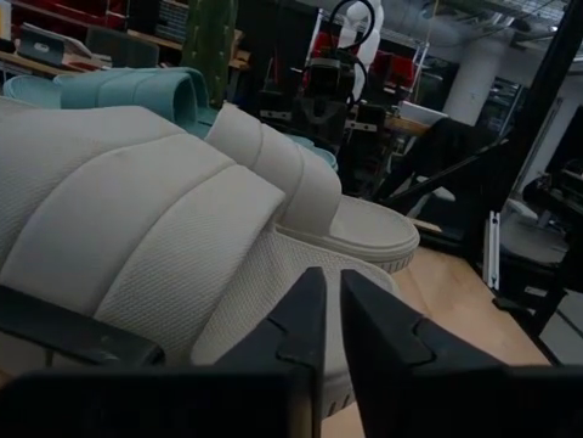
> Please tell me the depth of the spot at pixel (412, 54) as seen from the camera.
460 centimeters
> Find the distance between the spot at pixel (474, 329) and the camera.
52 centimeters
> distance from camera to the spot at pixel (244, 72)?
475 centimeters
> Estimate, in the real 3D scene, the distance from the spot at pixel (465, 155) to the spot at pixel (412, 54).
293 centimeters
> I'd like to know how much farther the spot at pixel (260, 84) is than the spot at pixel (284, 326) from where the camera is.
469 centimeters
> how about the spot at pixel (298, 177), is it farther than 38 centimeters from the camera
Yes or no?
no
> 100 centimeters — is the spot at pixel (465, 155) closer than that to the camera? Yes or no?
no
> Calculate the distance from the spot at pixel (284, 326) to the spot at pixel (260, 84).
498 centimeters
